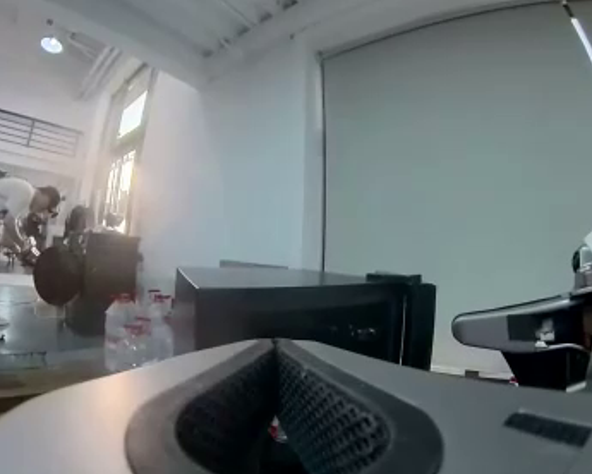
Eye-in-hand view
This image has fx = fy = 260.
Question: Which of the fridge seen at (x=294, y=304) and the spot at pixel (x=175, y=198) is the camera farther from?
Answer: The more distant is the spot at pixel (x=175, y=198).

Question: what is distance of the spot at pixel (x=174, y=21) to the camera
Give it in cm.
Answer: About 166.2cm.

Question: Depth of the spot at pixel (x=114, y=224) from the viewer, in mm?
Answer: 2919mm from the camera.

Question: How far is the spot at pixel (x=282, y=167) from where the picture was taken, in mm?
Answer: About 1699mm.

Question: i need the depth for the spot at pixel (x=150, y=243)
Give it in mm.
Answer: That's 2665mm.

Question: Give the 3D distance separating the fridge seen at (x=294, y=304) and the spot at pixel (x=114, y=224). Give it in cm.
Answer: Roughly 347.3cm in a straight line.

